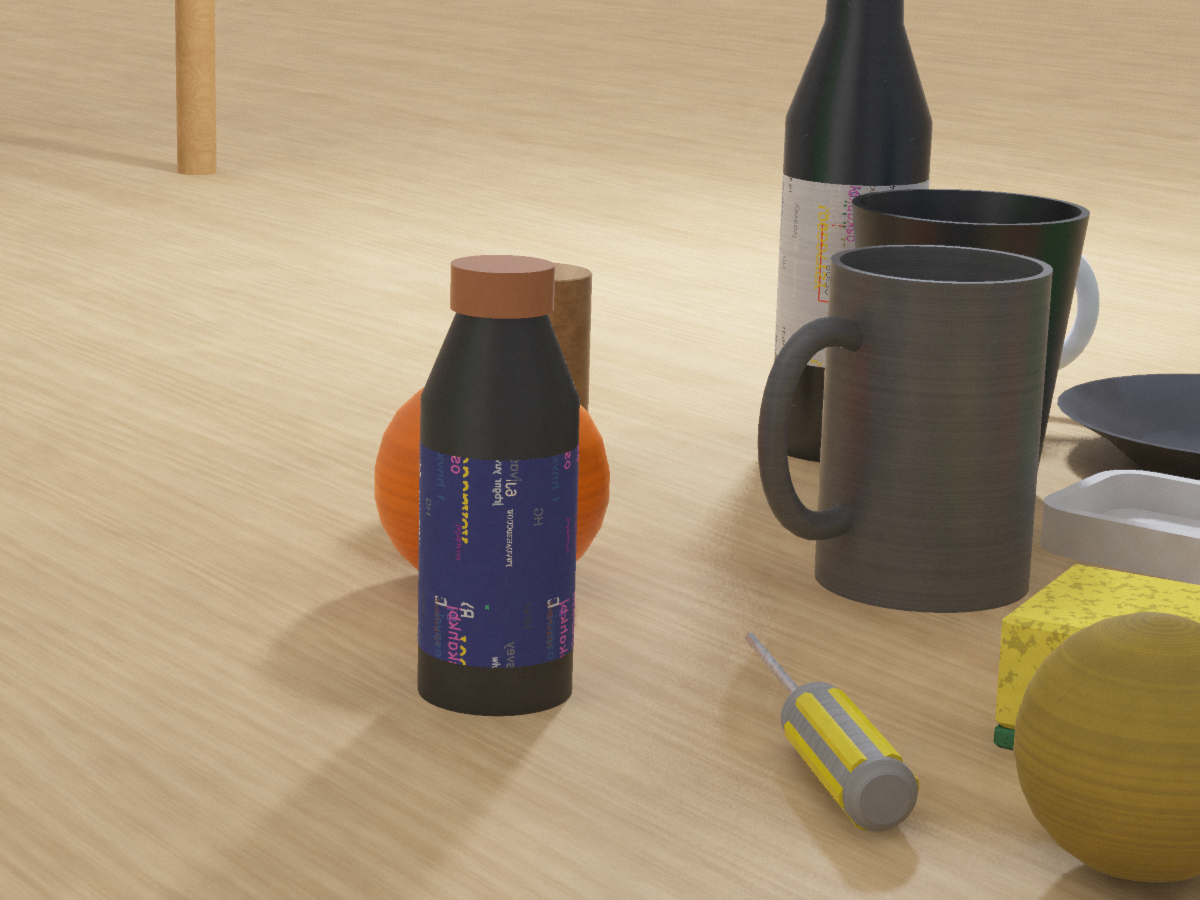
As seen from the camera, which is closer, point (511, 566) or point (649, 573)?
point (511, 566)

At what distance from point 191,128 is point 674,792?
1174mm

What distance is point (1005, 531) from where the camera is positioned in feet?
2.700

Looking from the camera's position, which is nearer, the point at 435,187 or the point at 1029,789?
the point at 1029,789

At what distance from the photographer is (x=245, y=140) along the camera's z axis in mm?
1950

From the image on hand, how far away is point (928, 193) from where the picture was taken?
98.7 centimetres

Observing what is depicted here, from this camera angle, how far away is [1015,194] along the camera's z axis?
98.2cm

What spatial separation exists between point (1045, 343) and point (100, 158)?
3.755ft

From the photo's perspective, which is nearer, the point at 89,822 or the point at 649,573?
the point at 89,822

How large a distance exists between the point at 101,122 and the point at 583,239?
65.7cm

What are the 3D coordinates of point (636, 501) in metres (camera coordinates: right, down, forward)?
(0.014, 0.020, 0.946)

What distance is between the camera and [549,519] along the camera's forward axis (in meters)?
0.707

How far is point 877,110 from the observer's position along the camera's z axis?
976 millimetres

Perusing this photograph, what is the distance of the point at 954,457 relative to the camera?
31.82 inches

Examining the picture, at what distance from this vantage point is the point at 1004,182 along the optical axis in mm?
1837

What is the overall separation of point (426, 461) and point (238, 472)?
0.278 meters

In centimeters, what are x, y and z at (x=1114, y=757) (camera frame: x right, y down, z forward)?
(12.2, 7.3, 58.3)
